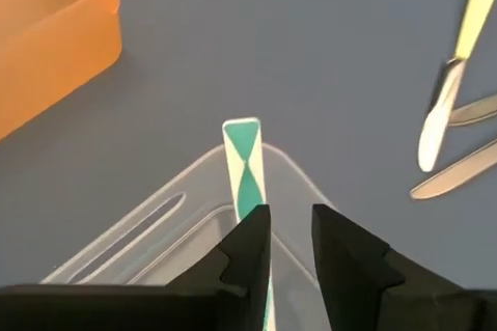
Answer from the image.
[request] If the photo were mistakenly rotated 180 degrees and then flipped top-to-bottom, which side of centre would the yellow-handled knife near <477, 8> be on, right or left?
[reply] left
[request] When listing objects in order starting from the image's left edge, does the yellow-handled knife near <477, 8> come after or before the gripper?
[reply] after
